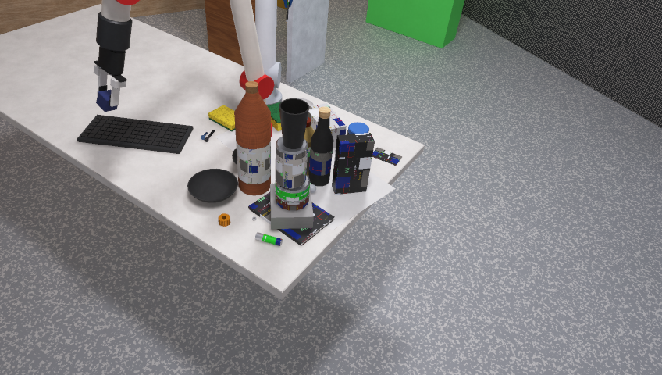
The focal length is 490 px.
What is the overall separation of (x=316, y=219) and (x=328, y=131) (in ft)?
0.74

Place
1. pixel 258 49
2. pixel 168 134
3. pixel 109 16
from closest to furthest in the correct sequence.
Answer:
pixel 109 16
pixel 258 49
pixel 168 134

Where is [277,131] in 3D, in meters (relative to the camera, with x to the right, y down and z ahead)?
(-0.169, -0.176, 1.547)

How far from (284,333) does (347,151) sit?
34.73 inches

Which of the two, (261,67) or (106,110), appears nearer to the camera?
(106,110)

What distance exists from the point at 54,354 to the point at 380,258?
1.28 meters

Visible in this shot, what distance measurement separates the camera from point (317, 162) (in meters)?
1.31

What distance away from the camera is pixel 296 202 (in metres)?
1.19

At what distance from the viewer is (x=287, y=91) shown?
5.702 ft

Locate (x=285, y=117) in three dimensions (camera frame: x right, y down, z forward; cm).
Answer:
(-9.7, -14.8, 104.2)

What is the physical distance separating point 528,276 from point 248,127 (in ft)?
4.98

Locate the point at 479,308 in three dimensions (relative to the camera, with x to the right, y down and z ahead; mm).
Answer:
(600, 490, 1979)

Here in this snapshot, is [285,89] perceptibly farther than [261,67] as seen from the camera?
Yes

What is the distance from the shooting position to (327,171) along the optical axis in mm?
1340

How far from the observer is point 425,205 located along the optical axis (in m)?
2.42

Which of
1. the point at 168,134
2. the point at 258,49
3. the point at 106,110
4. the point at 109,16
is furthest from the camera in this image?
the point at 168,134

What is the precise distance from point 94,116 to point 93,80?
0.734 feet

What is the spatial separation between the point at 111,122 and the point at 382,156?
82.8 centimetres

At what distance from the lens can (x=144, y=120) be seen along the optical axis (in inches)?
59.45

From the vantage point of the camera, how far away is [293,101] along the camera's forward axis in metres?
1.08

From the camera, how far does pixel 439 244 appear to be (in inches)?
87.84

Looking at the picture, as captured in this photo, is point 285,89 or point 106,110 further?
point 285,89

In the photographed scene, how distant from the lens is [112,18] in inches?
38.17
